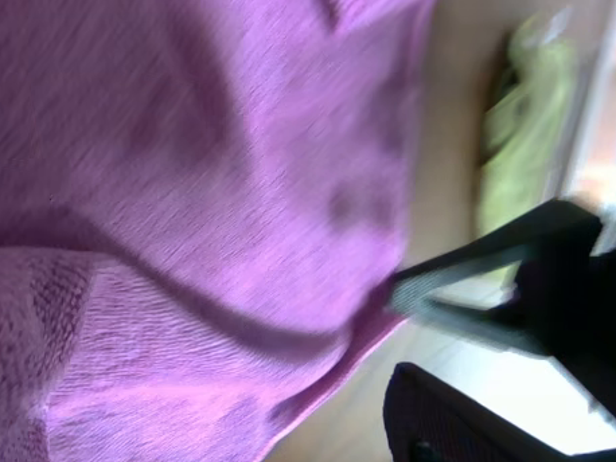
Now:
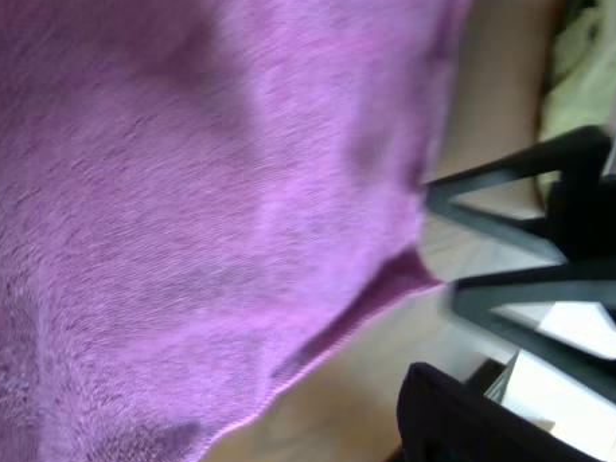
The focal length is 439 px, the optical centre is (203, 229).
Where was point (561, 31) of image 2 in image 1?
[491, 108]
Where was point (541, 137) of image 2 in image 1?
[479, 211]
